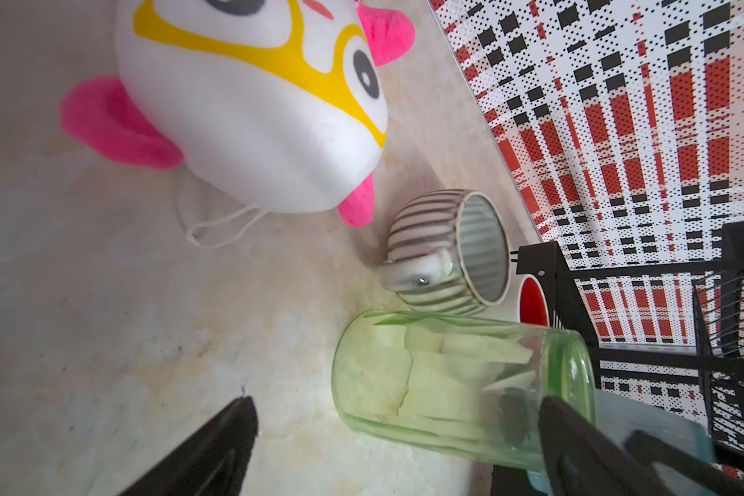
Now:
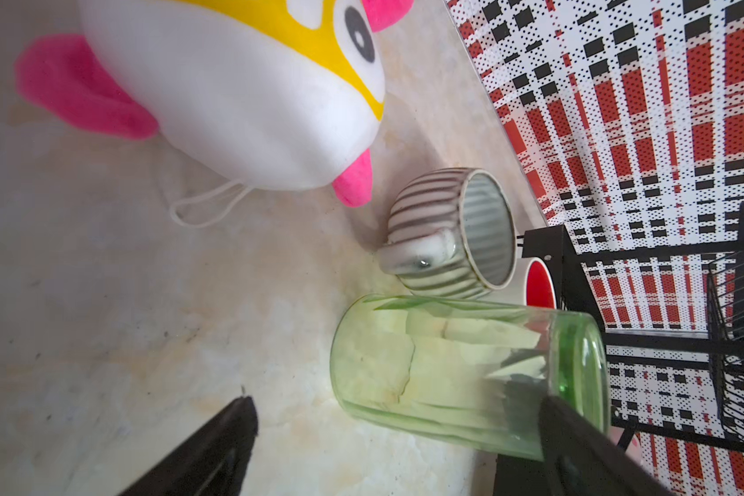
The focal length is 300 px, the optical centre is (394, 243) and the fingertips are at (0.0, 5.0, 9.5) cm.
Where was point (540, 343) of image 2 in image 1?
[532, 358]
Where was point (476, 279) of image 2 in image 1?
[472, 296]
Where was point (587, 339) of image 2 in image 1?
[575, 356]
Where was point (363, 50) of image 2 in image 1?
[369, 88]
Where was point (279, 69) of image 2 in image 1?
[295, 109]
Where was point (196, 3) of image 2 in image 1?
[224, 53]
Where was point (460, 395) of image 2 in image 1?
[457, 408]
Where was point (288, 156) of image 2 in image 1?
[300, 183]
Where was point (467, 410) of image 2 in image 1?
[463, 422]
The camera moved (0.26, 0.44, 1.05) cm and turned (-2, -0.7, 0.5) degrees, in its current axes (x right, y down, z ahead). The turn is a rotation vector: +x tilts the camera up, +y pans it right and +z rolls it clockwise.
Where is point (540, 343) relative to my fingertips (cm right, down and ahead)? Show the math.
Match in image 1: (532, 358)
Lens distortion: small
Without the rotation = (532, 358) rotated by (2, 0.7, -0.5) degrees = (536, 346)
Disparity in x = 536 - 540 = -4 px, too small to triangulate
Estimated depth ≈ 12.6 cm
Right of the camera ≈ 6.1 cm
Down from the camera ≈ 3.9 cm
Offset = (right, down, depth) - fingertips = (6.1, 3.9, 12.6) - (0.0, 5.0, 9.5) = (6.1, -1.1, 3.1) cm
If I closed now, would that point be between the fingertips? no
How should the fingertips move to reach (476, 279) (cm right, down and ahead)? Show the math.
Match in image 1: (472, 296)
Lens distortion: small
Without the rotation = (472, 296) rotated by (2, 0.7, -0.5) degrees = (476, 285)
Disparity in y = 285 - 279 = 6 px, too small to triangulate
Estimated depth ≈ 19.5 cm
Right of the camera = (x - centre x) × depth / focal length = (476 - 394) × 19.5 / 300 = 5.3 cm
Down from the camera = (y - centre y) × depth / focal length = (279 - 243) × 19.5 / 300 = 2.3 cm
Offset = (right, down, depth) - fingertips = (5.3, 2.3, 19.5) - (0.0, 5.0, 9.5) = (5.3, -2.7, 10.0) cm
If I closed now, would that point be between the fingertips? no
